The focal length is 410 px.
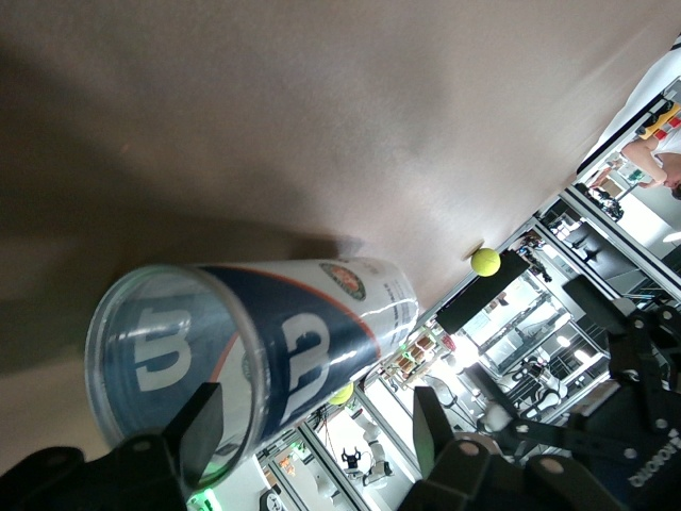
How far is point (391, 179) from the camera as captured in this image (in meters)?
0.242

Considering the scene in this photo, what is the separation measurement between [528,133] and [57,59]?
0.404 meters

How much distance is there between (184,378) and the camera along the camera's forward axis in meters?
0.154

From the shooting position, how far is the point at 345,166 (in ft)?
0.628

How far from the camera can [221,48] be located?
0.328 feet

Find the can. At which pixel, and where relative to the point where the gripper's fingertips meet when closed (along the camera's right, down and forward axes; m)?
[308,330], offset (-0.002, -0.038, -0.023)

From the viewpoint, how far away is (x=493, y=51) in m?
0.204

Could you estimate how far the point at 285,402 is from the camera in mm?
135

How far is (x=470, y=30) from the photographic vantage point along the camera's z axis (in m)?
0.173

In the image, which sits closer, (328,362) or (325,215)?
(328,362)

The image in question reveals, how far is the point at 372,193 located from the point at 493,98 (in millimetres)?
98

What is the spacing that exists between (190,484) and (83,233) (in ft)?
0.263

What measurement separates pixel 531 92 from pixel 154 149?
0.923ft

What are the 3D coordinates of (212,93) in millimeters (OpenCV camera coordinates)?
(-35, -44, 109)

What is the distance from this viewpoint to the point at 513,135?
358 millimetres

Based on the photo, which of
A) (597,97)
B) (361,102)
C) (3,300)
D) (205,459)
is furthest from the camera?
(597,97)

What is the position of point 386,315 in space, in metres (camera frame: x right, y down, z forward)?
(0.021, 0.027, 0.201)

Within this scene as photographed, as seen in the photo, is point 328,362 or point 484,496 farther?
point 328,362
